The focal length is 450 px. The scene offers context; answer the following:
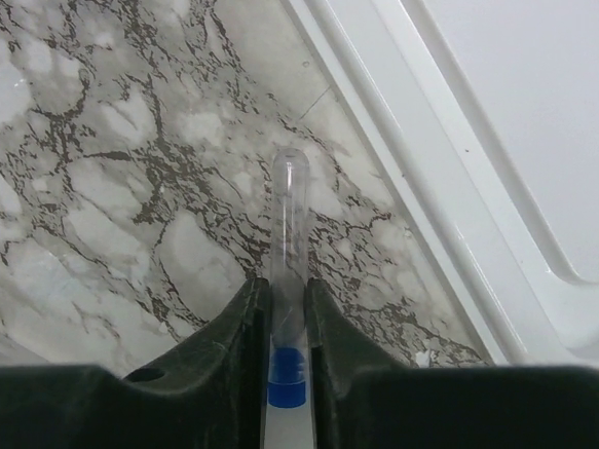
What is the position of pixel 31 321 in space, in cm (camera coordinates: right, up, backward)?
(-9.1, -3.3, -15.0)

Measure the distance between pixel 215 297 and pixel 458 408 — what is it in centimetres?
12.8

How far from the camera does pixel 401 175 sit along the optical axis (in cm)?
14.6

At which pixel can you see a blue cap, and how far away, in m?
(287, 383), 0.148 m

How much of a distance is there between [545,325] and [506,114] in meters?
0.070

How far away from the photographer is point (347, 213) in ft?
0.505

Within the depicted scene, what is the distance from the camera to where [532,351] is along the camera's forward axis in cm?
14.6

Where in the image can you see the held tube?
(289, 249)

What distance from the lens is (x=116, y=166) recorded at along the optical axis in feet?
0.494

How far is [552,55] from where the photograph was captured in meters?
0.142

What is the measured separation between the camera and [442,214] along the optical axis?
14.3 cm

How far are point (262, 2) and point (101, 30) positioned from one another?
0.055 metres

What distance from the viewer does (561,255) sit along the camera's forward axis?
145 millimetres

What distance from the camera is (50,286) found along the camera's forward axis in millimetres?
150

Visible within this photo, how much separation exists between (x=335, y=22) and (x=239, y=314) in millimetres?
95

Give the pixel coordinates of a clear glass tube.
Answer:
(287,218)

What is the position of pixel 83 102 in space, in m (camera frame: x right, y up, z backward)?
(-0.072, 0.041, -0.150)
